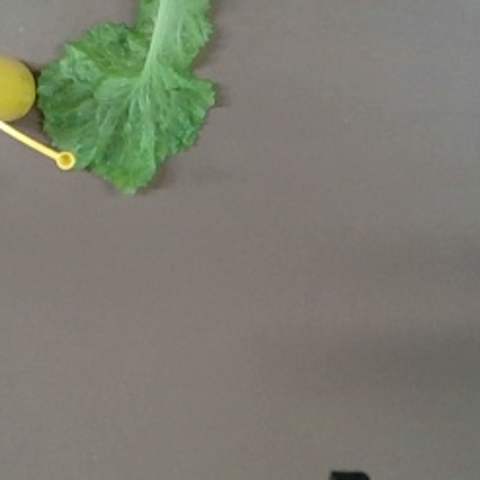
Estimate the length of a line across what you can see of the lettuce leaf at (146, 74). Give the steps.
Actual size ≈ 10.6 cm
Edge pixels: (96, 25), (200, 128)
Size in the image = √((200 - 96)² + (128 - 25)²) = 146 px
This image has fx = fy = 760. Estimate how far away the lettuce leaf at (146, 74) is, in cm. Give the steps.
Depth = focal length × actual size / size in the image = 760 × 10.6 / 146 = 55.2 cm
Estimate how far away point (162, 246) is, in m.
0.575
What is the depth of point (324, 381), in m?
0.588
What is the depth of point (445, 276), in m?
0.572
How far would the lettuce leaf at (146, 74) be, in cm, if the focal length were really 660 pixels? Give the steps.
Depth = focal length × actual size / size in the image = 660 × 10.6 / 146 = 47.9 cm
